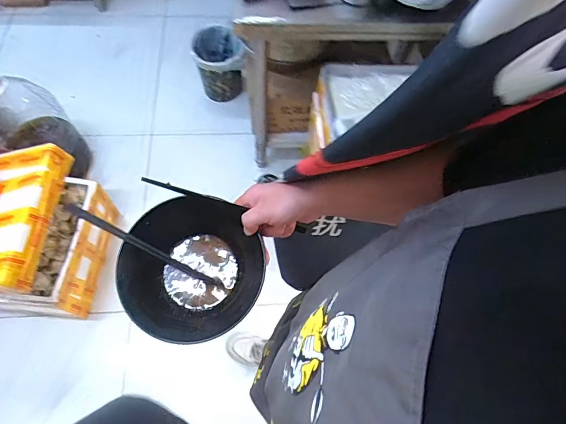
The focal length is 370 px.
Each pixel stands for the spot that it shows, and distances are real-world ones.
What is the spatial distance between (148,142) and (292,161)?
2.137 ft

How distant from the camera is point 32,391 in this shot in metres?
1.218

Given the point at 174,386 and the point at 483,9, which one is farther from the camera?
the point at 174,386

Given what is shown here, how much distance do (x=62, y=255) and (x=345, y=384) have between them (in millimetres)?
1139

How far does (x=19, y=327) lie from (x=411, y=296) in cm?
140.3

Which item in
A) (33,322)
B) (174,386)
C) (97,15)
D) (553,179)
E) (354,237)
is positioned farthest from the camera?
(97,15)

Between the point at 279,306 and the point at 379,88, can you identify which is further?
the point at 279,306

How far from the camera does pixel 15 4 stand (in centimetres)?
184.4

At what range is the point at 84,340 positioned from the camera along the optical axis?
1.326 m

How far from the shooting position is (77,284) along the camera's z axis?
1.238m

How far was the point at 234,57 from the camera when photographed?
1.667 m

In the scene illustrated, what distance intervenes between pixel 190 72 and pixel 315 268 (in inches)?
49.19

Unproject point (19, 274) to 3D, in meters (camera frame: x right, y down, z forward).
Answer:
(-0.685, 0.163, 0.983)

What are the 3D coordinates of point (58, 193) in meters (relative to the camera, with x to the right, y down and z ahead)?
(-0.659, -0.054, 1.107)

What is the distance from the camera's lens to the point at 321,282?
0.490 meters

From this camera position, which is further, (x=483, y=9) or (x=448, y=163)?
(x=448, y=163)

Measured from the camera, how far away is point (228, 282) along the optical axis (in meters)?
0.524

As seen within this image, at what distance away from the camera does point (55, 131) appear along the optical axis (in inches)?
52.20

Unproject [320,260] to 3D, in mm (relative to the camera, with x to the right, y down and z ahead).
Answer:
(77, 99, 758)

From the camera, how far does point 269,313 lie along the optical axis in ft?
4.431

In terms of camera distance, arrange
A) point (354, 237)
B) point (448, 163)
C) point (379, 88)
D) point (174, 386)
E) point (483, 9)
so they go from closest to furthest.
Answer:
point (483, 9) → point (448, 163) → point (354, 237) → point (379, 88) → point (174, 386)

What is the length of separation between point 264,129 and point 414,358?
1282 mm

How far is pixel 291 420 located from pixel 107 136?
5.181ft
